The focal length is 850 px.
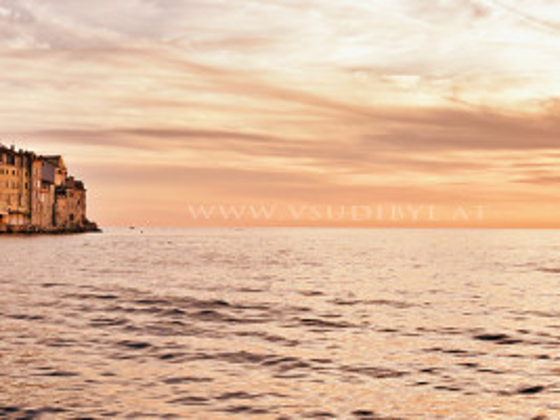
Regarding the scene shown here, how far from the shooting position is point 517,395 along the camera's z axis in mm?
17028

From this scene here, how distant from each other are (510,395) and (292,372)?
4.34m

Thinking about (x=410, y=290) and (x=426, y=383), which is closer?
(x=426, y=383)

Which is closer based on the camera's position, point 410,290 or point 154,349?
point 154,349

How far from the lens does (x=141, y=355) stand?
20261 millimetres

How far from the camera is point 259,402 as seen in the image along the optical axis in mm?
15255

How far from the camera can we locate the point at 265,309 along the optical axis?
33.7 meters

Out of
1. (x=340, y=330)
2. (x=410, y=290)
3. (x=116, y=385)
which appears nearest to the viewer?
(x=116, y=385)

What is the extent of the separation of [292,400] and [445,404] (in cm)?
267

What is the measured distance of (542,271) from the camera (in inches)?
2739

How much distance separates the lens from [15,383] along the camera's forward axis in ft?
52.1

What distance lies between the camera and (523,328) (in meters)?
29.6

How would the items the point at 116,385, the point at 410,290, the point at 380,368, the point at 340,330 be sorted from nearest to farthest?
the point at 116,385 < the point at 380,368 < the point at 340,330 < the point at 410,290

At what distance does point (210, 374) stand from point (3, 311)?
45.8ft

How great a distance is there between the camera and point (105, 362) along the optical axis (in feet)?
62.7

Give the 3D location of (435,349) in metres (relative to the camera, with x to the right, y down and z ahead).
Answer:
(3.95, 3.67, 23.34)

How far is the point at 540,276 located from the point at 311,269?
52.2 feet

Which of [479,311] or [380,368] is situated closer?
[380,368]

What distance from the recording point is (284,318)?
30.5m

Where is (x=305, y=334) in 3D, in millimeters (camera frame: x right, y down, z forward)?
(659, 3701, 25584)

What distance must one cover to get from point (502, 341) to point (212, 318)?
31.6 feet

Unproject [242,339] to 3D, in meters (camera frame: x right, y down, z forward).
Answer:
(-1.13, 3.68, 24.30)

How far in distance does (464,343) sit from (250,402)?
11205 millimetres
